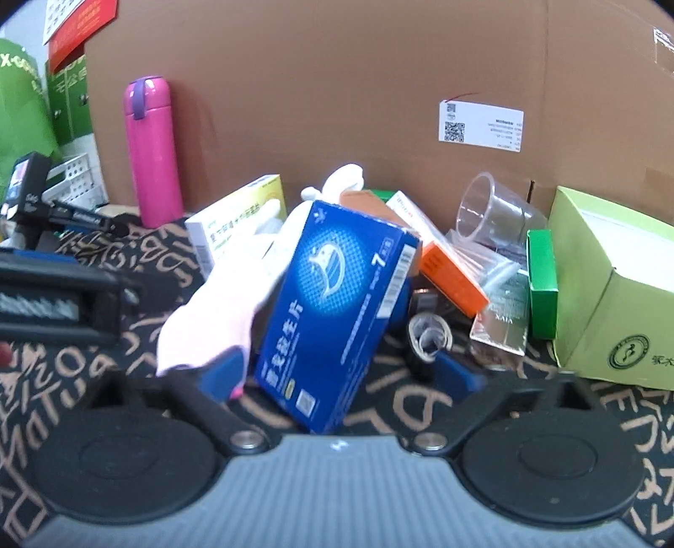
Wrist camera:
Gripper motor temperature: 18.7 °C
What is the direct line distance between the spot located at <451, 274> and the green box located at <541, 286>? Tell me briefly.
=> Around 6.4 centimeters, point to point.
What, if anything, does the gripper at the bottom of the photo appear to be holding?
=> The gripper does not appear to be holding anything.
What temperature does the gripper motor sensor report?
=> 18.7 °C
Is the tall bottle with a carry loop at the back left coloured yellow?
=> No, the bottle is bright pink.
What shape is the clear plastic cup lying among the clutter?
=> A tapered cylinder
